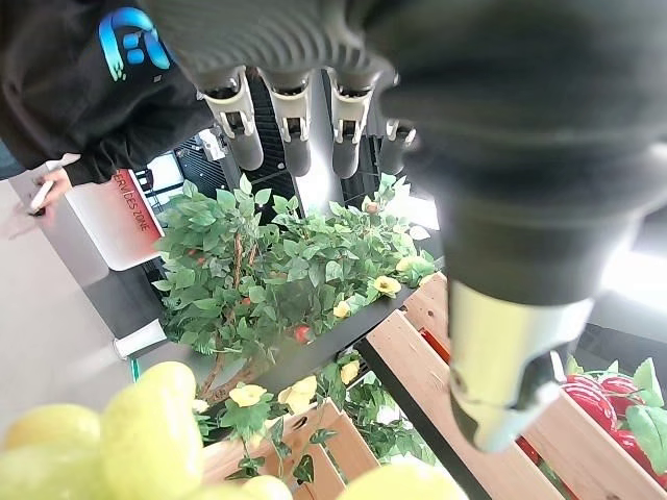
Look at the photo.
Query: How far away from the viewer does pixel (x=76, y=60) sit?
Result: Maybe 615 millimetres.
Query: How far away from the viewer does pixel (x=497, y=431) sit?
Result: Maybe 83 millimetres.
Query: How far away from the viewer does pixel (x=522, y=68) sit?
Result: Maybe 47 millimetres.
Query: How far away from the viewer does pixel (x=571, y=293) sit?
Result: Maybe 62 millimetres.
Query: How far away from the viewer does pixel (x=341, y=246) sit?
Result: Maybe 886 millimetres.
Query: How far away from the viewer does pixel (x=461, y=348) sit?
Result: Maybe 79 millimetres.
